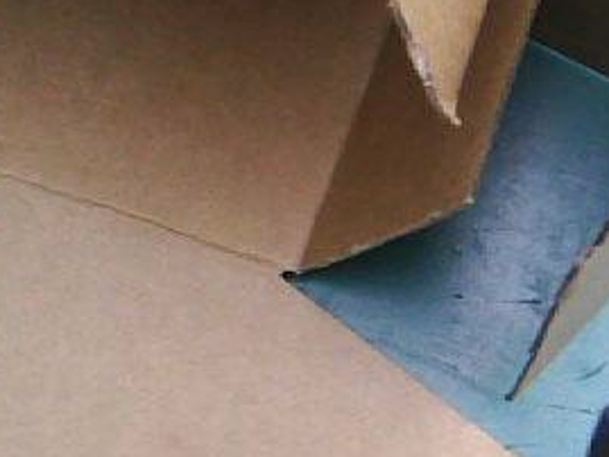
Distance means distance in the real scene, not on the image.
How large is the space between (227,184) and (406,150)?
6.7cm

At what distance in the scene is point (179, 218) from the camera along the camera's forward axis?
0.318 m

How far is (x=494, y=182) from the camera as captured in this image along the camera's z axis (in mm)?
315

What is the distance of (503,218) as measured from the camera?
1.025 ft

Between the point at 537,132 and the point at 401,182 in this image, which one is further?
the point at 537,132

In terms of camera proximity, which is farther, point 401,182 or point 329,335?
point 329,335

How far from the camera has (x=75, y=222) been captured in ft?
1.051

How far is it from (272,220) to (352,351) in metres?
0.043

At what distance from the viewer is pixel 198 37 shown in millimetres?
333

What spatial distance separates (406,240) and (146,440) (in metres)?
0.090

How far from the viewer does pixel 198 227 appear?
31.7cm

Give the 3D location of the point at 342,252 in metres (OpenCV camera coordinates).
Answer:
(0.010, 0.006, 0.285)

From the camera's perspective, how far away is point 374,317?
30.8 centimetres

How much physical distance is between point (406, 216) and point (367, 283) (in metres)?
0.059

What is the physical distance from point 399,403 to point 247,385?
0.041 metres

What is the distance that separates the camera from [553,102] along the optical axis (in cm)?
32.1

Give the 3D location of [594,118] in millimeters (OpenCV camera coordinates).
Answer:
(81, -31, 319)

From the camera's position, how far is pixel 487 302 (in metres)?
0.306

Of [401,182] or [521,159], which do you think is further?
[521,159]

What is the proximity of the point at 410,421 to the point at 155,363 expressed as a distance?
7.1 centimetres

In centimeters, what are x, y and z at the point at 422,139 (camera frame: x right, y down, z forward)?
(2.8, -2.1, 26.5)
